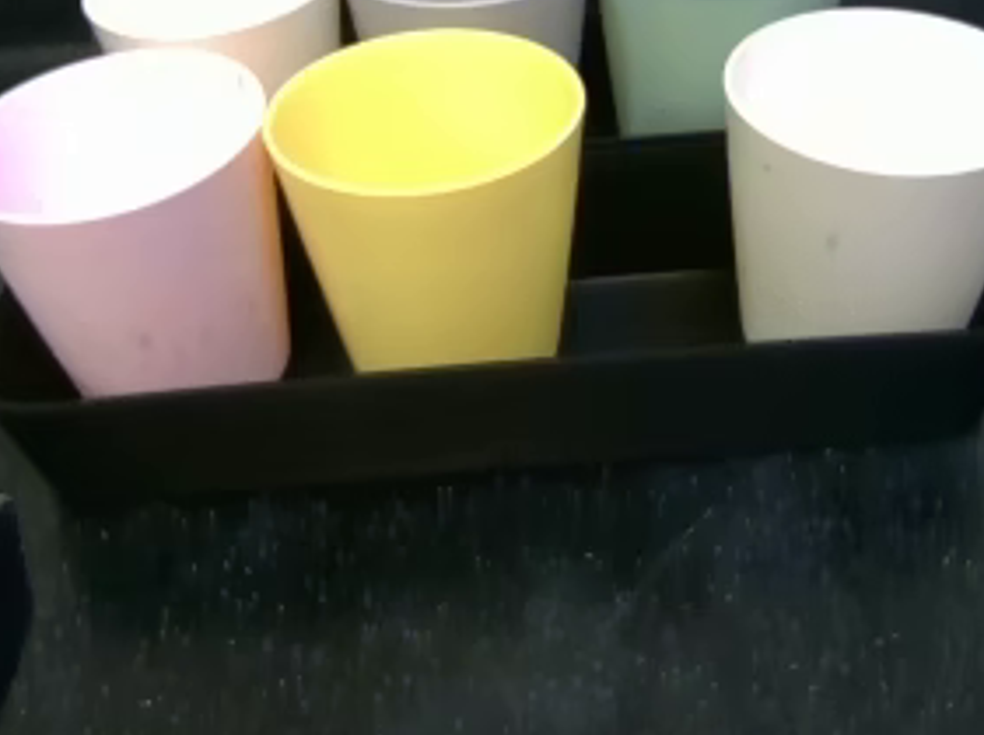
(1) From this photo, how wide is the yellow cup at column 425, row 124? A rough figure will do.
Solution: 63mm
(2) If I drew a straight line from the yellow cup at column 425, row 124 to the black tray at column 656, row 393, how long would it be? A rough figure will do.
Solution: 94mm
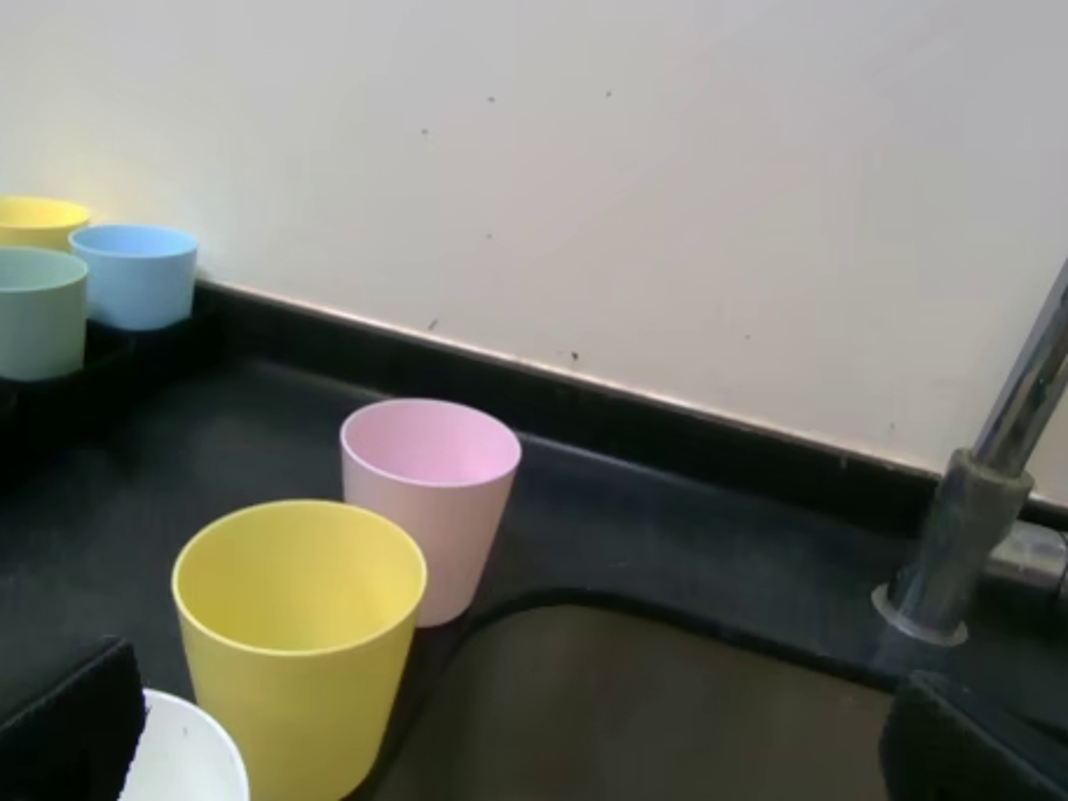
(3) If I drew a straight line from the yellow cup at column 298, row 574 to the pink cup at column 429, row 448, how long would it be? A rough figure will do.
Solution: 98mm
